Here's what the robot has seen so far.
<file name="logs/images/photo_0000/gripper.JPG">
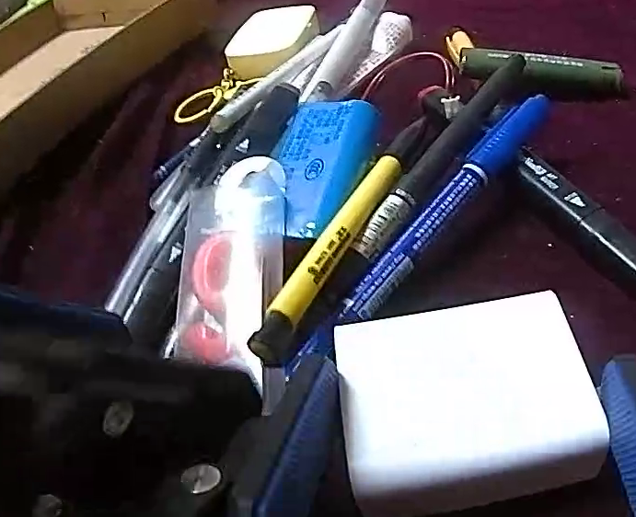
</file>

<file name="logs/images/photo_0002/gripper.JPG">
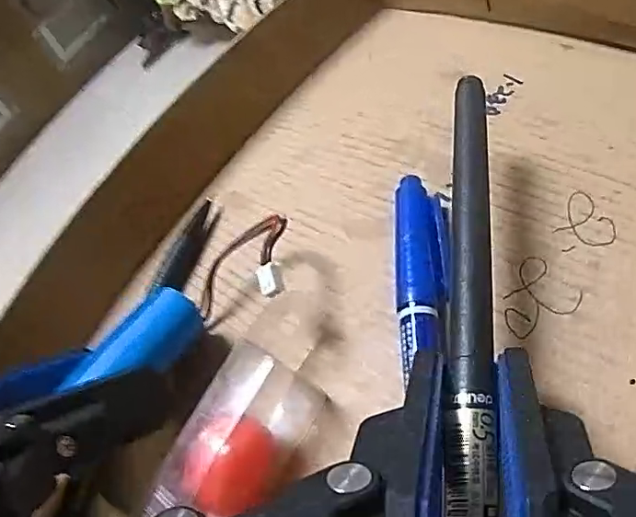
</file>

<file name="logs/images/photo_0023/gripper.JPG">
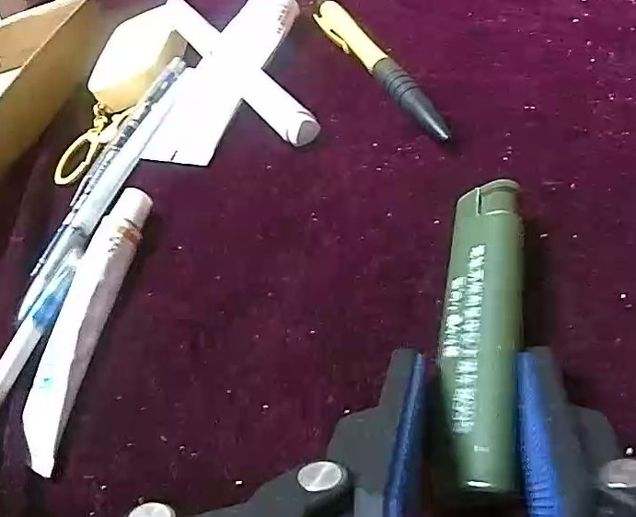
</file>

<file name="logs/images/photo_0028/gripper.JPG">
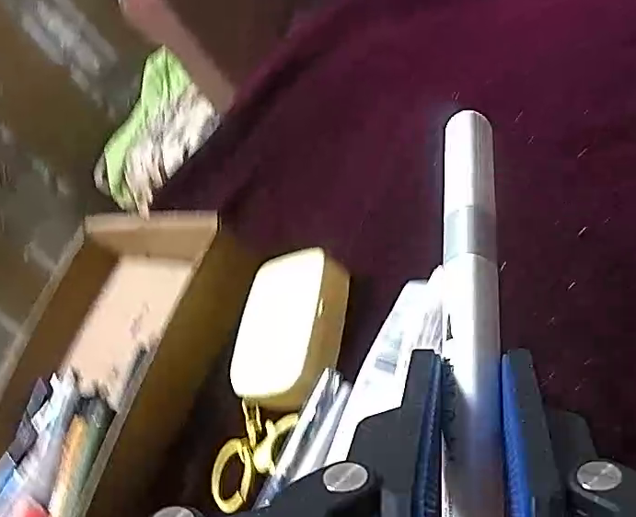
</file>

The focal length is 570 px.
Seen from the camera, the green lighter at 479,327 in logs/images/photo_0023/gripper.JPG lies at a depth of 0.117 m.
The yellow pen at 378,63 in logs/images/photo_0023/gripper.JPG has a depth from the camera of 0.203 m.
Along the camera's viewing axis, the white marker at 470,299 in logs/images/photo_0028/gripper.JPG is 0.120 m out.
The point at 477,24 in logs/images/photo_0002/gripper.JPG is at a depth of 0.226 m.
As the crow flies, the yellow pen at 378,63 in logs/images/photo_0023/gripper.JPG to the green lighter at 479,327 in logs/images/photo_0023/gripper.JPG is 0.124 m.
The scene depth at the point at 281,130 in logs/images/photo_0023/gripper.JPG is 0.200 m.
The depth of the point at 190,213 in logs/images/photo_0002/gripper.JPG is 0.239 m.
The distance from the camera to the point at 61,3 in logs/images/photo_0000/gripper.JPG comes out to 0.442 m.
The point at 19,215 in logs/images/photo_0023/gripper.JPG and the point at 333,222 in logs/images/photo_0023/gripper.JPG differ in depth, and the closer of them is the point at 333,222 in logs/images/photo_0023/gripper.JPG.
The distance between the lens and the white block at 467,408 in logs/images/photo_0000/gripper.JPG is 0.114 m.
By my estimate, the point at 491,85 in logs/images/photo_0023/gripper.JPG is 0.187 m from the camera.
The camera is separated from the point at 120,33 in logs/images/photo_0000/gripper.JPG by 0.285 m.
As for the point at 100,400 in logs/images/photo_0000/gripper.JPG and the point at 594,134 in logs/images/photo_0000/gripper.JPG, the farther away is the point at 594,134 in logs/images/photo_0000/gripper.JPG.
